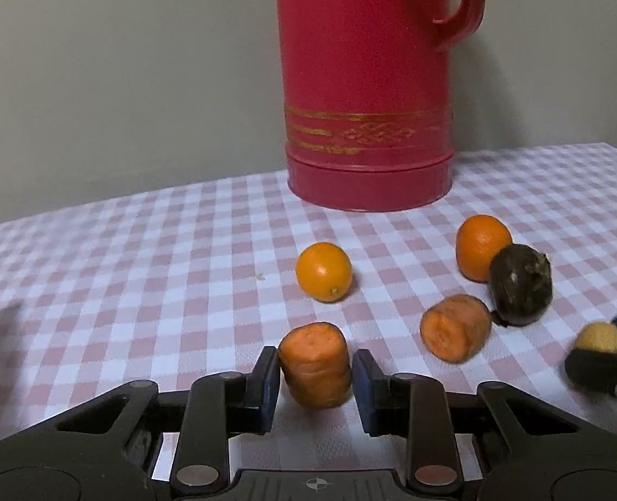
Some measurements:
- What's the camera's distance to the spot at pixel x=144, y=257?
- Close to 28.4 cm.
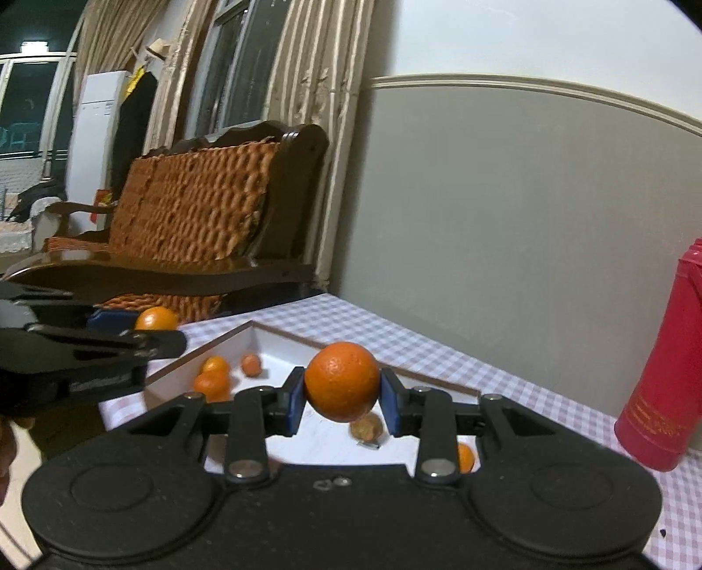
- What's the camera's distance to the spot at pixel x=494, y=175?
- Close to 54.8 cm.
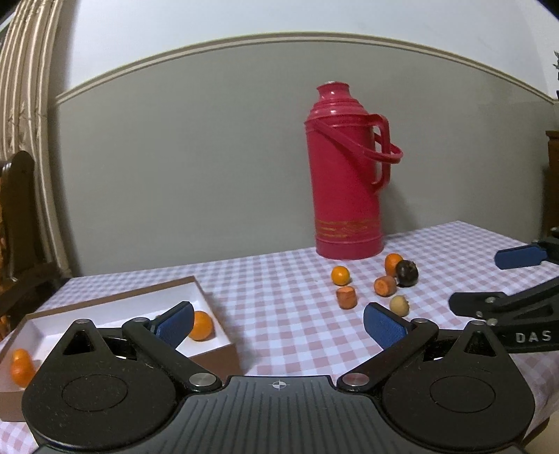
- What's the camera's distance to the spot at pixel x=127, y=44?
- Close to 49.3 cm.
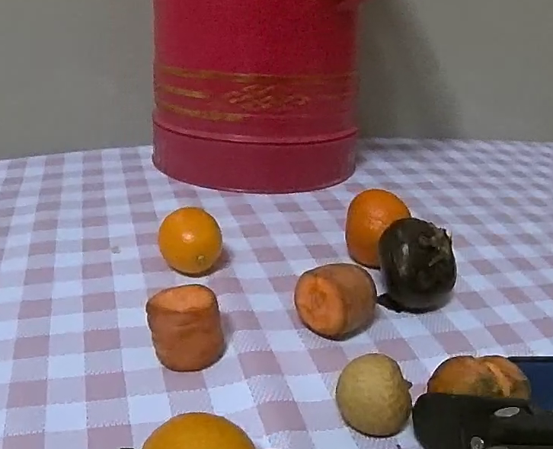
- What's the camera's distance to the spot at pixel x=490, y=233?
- Close to 35.3 cm.
